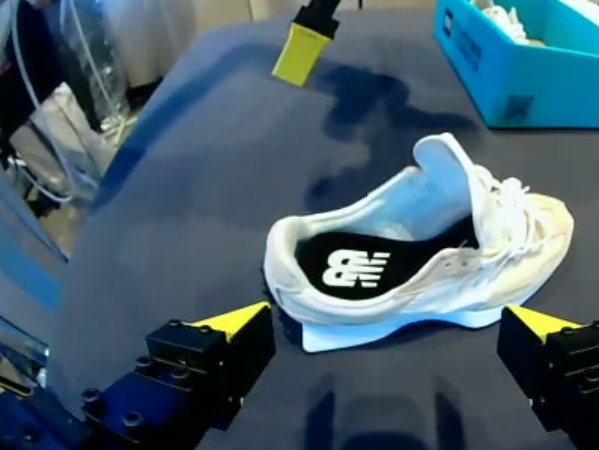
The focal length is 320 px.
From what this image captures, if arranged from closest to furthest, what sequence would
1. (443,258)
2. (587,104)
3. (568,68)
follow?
(443,258) < (568,68) < (587,104)

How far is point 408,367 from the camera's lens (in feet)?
0.796

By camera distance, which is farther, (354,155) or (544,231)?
(354,155)

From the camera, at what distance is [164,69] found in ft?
6.884

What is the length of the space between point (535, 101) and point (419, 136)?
0.180 metres

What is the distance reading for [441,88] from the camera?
0.449 meters

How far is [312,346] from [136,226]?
0.964 feet

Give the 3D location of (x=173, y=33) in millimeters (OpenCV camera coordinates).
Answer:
(-985, -1265, 1826)

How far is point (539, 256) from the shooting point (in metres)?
0.207

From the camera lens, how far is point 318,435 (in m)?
0.228

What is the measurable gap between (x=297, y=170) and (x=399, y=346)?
24.4 cm

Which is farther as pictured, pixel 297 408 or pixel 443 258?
pixel 297 408

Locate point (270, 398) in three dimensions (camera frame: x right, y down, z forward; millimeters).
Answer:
(-35, 153, 255)

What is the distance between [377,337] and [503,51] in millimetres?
366

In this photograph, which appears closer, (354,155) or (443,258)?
(443,258)

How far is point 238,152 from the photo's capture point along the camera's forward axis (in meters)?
0.443

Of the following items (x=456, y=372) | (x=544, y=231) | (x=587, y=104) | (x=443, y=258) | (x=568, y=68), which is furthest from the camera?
(x=587, y=104)

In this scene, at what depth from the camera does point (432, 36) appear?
57.0 cm

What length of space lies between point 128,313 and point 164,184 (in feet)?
0.636

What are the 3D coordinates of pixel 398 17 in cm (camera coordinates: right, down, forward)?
(22.5, -53.8, 66.4)

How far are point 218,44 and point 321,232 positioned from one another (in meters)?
0.721

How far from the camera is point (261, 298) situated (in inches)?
12.22

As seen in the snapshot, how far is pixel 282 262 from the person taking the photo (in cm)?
20.0
